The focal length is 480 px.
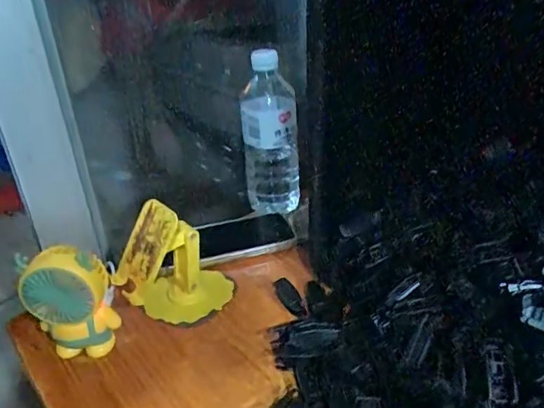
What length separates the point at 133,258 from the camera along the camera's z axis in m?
0.463

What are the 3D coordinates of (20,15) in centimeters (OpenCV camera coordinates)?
(-22.5, -16.8, 42.9)

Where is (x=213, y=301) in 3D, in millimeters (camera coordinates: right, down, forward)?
(-60, 99, 490)

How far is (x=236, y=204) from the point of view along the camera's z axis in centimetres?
83.4

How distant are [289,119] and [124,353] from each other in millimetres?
327

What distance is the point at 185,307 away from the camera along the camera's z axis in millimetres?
483

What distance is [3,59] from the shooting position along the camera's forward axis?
1.861ft

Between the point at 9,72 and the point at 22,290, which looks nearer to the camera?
the point at 22,290

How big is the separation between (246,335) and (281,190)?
0.247 metres

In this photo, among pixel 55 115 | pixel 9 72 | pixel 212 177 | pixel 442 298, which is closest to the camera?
pixel 442 298

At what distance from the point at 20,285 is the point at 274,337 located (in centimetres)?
22.4

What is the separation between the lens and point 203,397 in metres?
0.400

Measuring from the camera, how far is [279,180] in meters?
0.644

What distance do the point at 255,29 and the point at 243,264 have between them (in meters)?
0.259

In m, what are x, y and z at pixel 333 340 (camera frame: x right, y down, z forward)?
(0.052, 0.115, 0.405)

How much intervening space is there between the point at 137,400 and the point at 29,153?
0.559 meters

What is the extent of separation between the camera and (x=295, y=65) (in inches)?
23.50

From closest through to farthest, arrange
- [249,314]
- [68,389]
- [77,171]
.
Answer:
1. [68,389]
2. [249,314]
3. [77,171]

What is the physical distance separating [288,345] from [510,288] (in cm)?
18.7

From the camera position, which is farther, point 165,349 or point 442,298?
point 165,349

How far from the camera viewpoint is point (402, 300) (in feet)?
1.299

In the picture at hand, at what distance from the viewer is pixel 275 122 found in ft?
1.936

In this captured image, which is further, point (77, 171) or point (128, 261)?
point (77, 171)
